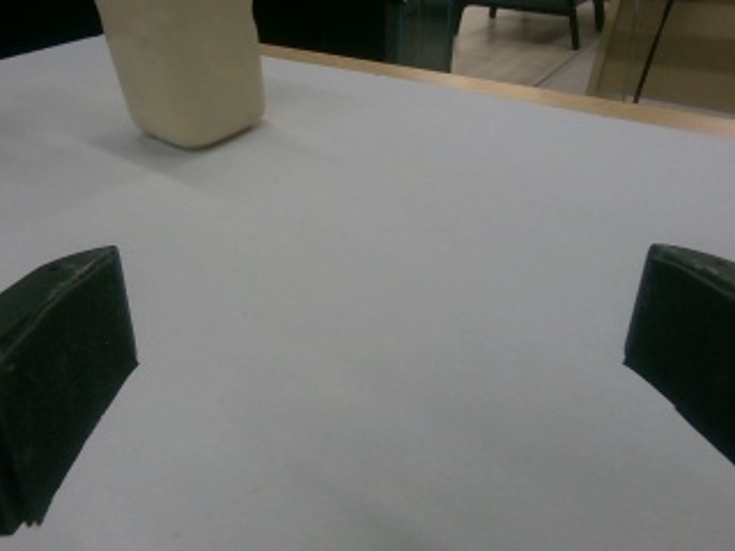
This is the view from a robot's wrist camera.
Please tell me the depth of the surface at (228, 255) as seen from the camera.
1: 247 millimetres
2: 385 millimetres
1
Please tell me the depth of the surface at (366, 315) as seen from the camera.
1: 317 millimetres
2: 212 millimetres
2
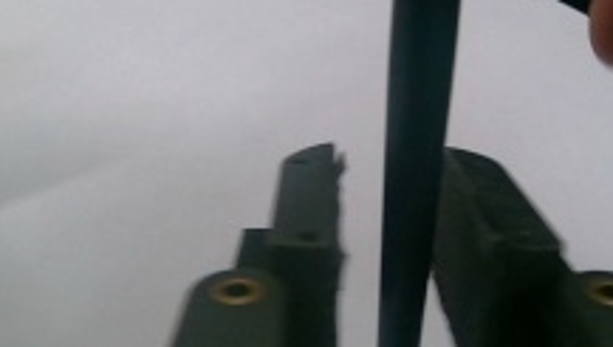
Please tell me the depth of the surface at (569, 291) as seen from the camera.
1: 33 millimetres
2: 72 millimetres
2
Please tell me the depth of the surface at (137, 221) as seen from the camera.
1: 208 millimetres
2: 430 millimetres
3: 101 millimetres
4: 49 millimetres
1
